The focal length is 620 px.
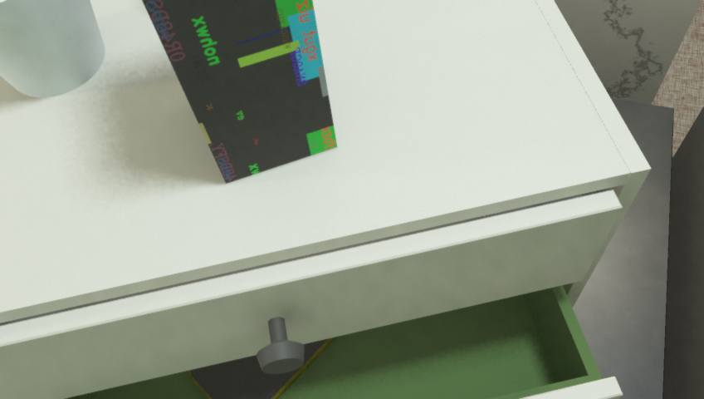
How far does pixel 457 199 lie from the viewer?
1.088ft

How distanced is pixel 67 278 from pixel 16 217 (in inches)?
2.19

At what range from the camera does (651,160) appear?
3.277 feet

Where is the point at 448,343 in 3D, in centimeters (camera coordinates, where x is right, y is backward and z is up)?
(8.0, -51.2, -11.9)

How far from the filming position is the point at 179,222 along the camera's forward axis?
13.32 inches

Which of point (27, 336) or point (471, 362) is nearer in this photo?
point (27, 336)

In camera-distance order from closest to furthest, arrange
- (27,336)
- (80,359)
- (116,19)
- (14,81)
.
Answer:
(27,336) → (80,359) → (14,81) → (116,19)

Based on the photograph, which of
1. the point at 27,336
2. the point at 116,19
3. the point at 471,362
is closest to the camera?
the point at 27,336

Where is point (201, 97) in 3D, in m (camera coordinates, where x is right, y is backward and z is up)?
(-0.071, -0.291, 0.048)

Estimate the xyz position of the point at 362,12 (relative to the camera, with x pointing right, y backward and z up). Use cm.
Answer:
(0.7, -41.5, 12.5)

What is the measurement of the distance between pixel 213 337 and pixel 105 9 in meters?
0.24

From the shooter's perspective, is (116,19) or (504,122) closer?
(504,122)

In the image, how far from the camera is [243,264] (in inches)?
12.94

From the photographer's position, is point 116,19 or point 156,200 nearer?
point 156,200

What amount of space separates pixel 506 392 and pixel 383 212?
23.7cm

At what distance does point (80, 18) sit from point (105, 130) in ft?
0.22

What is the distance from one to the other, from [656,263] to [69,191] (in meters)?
0.82

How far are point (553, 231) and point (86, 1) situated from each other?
30.8 centimetres

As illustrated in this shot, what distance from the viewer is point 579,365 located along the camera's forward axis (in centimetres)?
42.9

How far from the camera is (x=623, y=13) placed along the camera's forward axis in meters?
1.12

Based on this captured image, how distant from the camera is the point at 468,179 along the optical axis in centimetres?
33.8

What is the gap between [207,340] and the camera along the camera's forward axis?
37.1cm

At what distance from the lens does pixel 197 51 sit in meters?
0.27
